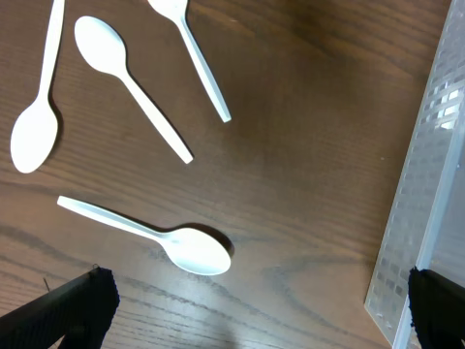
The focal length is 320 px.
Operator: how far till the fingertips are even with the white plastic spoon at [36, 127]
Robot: 7.8 inches.
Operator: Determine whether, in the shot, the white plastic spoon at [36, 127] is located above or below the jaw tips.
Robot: Above.
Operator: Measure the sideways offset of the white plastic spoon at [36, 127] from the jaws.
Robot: 7.9 inches left.
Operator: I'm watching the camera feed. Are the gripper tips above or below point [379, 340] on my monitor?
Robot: Above.
